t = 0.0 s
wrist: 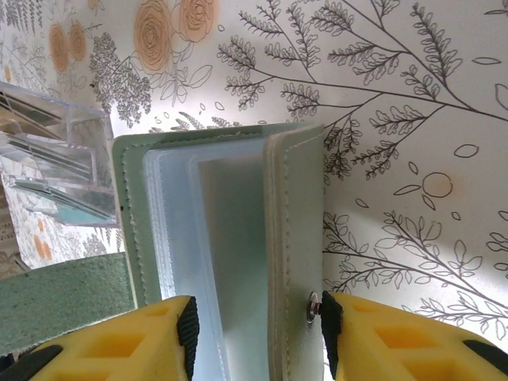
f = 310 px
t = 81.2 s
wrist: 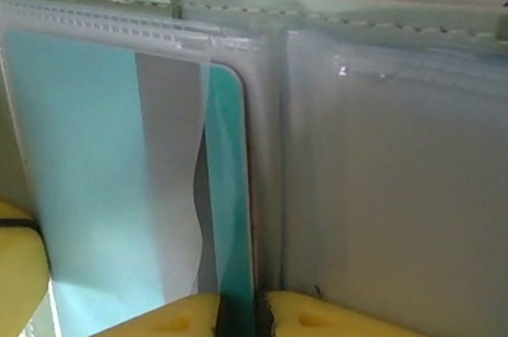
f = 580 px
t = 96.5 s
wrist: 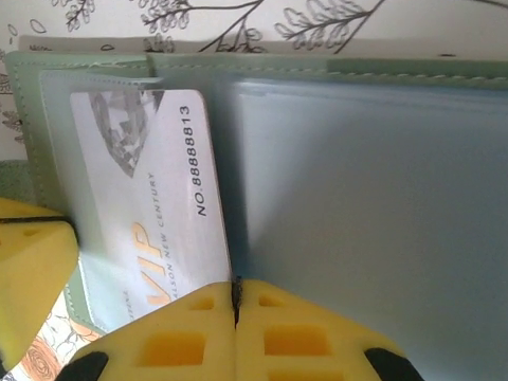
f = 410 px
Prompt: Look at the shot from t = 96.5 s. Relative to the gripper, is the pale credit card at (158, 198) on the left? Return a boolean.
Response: true

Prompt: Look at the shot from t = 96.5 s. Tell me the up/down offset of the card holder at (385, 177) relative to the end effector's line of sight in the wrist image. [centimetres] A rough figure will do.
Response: Moving 3cm up aligns it.

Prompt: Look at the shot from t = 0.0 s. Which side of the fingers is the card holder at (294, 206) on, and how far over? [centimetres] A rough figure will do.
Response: That's 1cm right.

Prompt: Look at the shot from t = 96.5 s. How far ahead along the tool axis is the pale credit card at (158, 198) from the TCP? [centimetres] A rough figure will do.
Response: Approx. 2cm.

